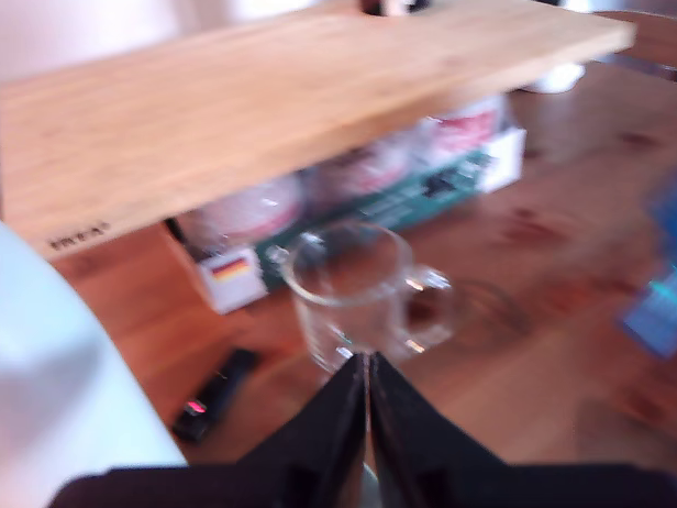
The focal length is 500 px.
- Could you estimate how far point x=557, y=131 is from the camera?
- 21 inches
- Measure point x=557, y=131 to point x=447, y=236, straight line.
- 9 inches
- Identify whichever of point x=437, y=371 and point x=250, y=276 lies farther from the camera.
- point x=250, y=276
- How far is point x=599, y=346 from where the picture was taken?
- 13 inches
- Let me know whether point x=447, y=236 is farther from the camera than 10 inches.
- yes
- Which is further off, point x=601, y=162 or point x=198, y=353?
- point x=601, y=162
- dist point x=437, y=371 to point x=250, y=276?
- 6 inches
